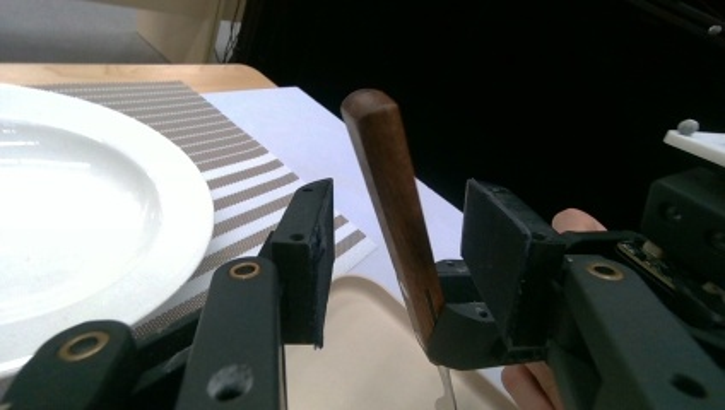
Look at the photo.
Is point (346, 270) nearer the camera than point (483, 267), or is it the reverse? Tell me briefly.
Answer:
Going with point (483, 267).
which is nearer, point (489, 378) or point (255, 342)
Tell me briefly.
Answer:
Point (255, 342) is closer to the camera.
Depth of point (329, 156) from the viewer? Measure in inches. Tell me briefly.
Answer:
Around 17.4 inches.
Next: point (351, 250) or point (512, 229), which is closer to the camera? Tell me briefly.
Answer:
Point (512, 229), it seems.
